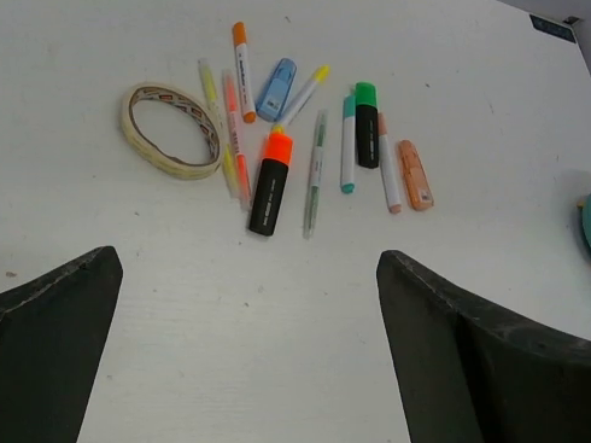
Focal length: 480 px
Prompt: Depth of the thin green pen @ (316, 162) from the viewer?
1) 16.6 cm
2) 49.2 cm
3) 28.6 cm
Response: 2

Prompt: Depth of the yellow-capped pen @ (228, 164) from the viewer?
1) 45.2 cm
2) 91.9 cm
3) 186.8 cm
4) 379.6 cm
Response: 1

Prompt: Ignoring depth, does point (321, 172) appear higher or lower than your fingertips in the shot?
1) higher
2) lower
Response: 1

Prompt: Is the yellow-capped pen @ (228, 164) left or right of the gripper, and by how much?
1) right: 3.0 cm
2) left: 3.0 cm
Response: 2

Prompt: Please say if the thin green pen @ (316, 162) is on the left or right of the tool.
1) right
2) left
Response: 1

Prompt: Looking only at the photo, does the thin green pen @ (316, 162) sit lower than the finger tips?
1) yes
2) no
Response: 2

